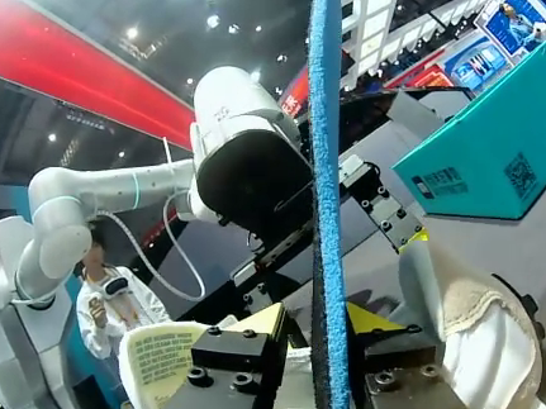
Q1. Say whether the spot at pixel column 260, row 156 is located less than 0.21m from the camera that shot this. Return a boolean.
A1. True

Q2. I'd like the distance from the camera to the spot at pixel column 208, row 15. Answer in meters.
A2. Approximately 4.333m

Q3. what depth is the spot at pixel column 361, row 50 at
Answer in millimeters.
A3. Approximately 6037mm

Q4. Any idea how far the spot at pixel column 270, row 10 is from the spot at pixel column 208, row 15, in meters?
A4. Approximately 1.361m

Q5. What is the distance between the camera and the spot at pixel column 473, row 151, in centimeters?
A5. Approximately 23.8cm

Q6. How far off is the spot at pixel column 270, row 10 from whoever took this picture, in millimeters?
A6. Approximately 4734mm

